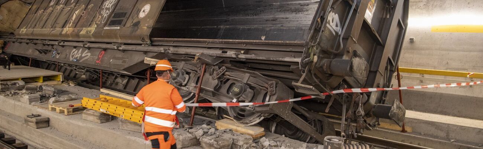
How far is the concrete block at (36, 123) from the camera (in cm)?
512.1
